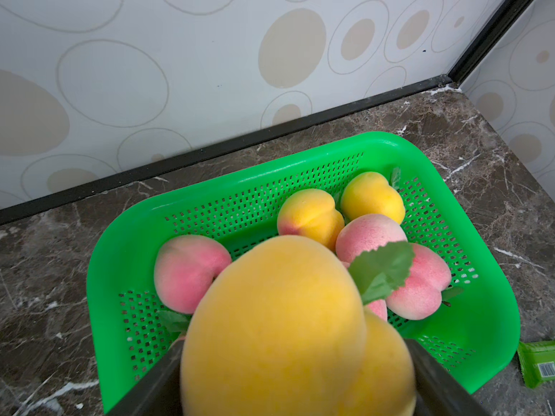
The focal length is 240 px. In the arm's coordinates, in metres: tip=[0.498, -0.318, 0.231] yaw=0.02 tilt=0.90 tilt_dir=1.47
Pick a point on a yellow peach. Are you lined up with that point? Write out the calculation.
Yellow peach: pixel (273, 316)
Going straight down, the gripper lands at: (295, 350)
Gap right in the picture ~ -0.012 m
Gap up in the picture ~ 0.009 m
Picture right, in the arm's axes = (cos(yaw), sin(yaw)) = (cos(0.02), sin(0.02)) = (1.000, 0.020)
Picture up, in the arm's axes = (-sin(yaw), cos(yaw)) = (-0.020, 1.000)
Move = gap right * picture right + gap up * picture up = -0.012 * (1.000, 0.020) + 0.009 * (-0.020, 1.000) = (-0.012, 0.009) m
Goal = tip + move = (0.498, -0.318) + (-0.012, 0.009) = (0.486, -0.309) m
Distance to move = sqrt((-0.012)**2 + 0.009**2) = 0.015 m
Lined up (within 0.02 m)? 0.015 < 0.02, so yes
